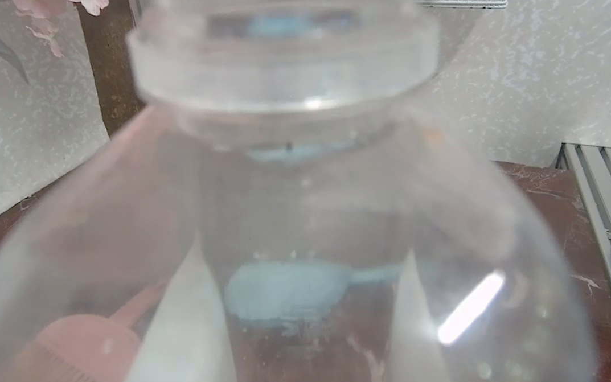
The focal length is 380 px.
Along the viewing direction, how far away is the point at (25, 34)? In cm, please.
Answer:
54.9
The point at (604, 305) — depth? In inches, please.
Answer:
13.9
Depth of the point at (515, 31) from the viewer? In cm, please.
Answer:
52.1
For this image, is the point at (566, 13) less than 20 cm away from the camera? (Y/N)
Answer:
N
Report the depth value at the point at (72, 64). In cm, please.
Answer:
62.4
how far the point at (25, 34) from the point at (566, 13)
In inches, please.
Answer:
29.9
